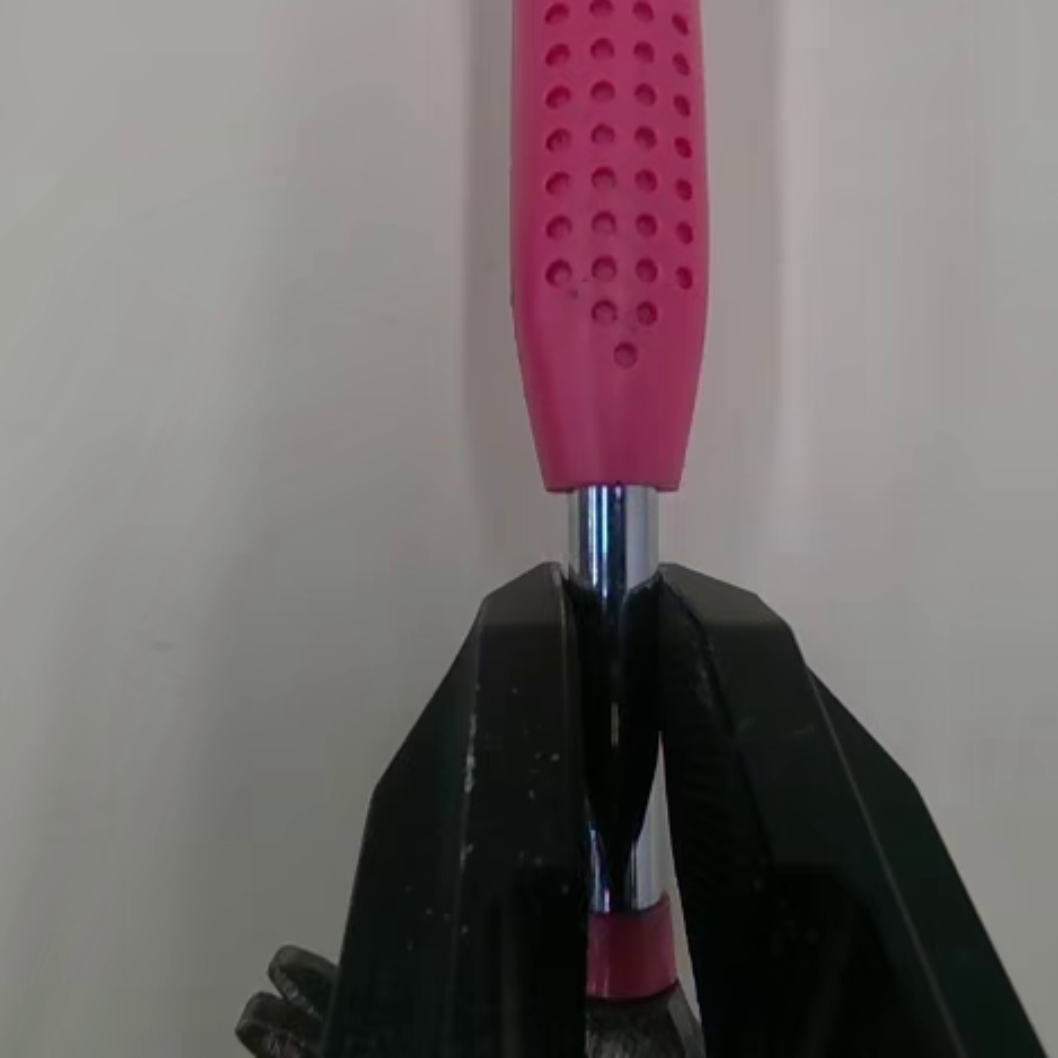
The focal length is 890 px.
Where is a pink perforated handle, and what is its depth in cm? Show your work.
Location: (610, 134)
Edge pixels: (513, 233), (707, 233)
Span in the image = 707 − 513 = 194 px
True span ≈ 2.1 cm
Distance from the camera = focal length × true span ÷ span in the image = 890 × 2.1 ÷ 194 = 9.6 cm
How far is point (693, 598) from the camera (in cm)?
8.2
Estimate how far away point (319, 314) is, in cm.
12.9
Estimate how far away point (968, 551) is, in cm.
12.3
